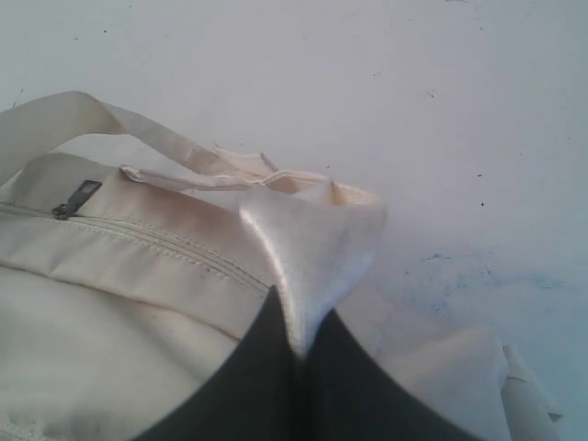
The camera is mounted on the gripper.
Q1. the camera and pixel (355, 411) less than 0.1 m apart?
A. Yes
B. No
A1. A.

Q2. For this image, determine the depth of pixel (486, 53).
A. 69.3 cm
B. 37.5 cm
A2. B.

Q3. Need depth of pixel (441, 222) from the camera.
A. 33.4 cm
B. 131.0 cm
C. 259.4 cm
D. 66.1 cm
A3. A.

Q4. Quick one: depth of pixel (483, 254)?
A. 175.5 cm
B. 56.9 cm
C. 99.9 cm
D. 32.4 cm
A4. D.

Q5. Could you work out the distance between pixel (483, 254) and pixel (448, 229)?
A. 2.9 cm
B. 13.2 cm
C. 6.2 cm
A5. A.

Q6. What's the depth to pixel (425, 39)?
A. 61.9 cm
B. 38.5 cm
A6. B.

